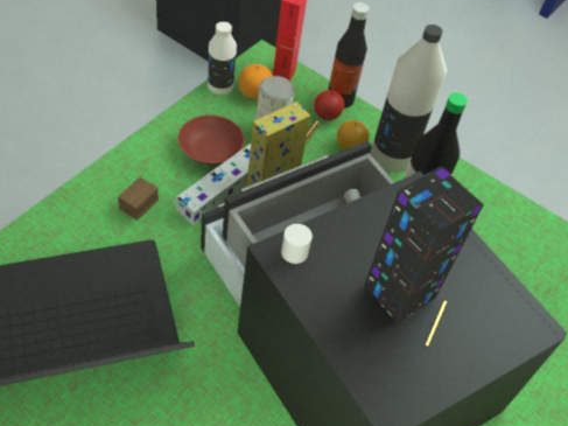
**At what distance from the camera does the cylinder at (296, 243) appear? A rough figure will do. Reply in plain English.**
The camera is separated from the cylinder at (296, 243) by 990 millimetres.

**Depth of pixel (294, 213) from the viewer? A rough figure will do. Reply in plain English.**
Seen from the camera, pixel (294, 213) lies at a depth of 1204 millimetres.

**How far away does the box at (278, 142) sit from the point where this was shot? A rough figure will do. Reply in plain English.**
In this image, the depth of the box at (278, 142) is roughly 1284 millimetres.

**Give an estimate of the distance between the cylinder at (296, 243) and the box at (278, 142). A rough figure will do. Reply in plain English.**
The direct distance between the cylinder at (296, 243) and the box at (278, 142) works out to 336 millimetres.

**Report the depth value at the block at (138, 198). A rough figure will do. Reply in plain English.**
The distance from the camera to the block at (138, 198) is 1322 millimetres.

**Judging from the image, how far is pixel (266, 385) from pixel (495, 348)? A rough figure will do. Reply in plain English.**
Measured point to point, pixel (266, 385) and pixel (495, 348) are 371 millimetres apart.

**camera to pixel (266, 385) distance pls
A rough figure will do. Reply in plain English.**
Seen from the camera, pixel (266, 385) lies at a depth of 1165 millimetres.

**In this picture, how far from the camera is pixel (231, 403)? A rough figure will do. Reply in plain English.**
The distance between the lens and pixel (231, 403) is 1141 millimetres.

